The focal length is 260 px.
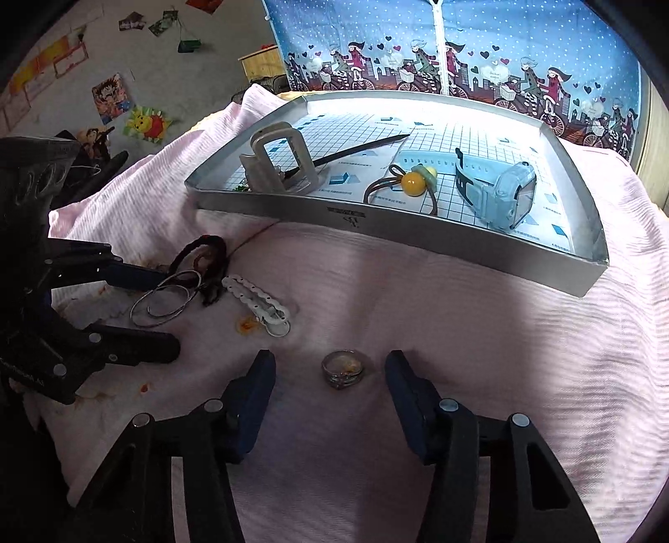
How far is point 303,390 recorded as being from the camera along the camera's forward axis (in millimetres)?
105

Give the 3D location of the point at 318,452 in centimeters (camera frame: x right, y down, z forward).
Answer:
(-0.5, 6.3, 8.6)

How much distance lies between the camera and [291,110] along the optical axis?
11.88 inches

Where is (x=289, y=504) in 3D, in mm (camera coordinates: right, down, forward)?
(-15, 80, 71)

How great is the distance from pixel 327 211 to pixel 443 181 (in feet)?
0.33

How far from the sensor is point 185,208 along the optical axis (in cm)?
21.4

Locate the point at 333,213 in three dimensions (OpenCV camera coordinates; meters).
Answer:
(0.002, -0.048, 0.152)

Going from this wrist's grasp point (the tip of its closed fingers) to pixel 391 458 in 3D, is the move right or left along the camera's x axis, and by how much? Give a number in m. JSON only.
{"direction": "right", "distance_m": 0.022}

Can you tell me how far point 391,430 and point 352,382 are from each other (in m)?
0.03

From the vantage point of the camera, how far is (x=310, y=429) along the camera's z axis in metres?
0.09

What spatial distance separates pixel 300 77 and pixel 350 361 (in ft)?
4.20

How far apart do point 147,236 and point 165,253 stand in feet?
0.13

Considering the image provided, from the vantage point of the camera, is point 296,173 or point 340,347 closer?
point 340,347

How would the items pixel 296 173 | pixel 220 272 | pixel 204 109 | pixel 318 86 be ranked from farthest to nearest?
pixel 204 109 → pixel 318 86 → pixel 296 173 → pixel 220 272

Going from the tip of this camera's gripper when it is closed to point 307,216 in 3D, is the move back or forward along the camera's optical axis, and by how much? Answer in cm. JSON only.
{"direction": "forward", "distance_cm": 3.7}

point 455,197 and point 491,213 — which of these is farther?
point 455,197

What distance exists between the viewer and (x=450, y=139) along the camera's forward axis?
212 mm

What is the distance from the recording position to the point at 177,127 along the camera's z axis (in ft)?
4.78

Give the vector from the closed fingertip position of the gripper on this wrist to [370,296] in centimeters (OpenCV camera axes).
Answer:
(2.0, -3.4, 0.2)

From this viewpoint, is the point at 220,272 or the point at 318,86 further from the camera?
the point at 318,86

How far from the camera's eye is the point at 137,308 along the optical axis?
0.13m

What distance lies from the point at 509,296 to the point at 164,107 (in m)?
2.29

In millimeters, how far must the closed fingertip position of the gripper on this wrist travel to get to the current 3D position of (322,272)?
50

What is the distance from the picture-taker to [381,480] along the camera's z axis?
7.6 cm

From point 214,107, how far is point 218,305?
234.1 centimetres

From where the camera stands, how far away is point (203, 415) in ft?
0.22

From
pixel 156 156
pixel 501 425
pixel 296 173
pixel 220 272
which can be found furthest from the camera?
pixel 156 156
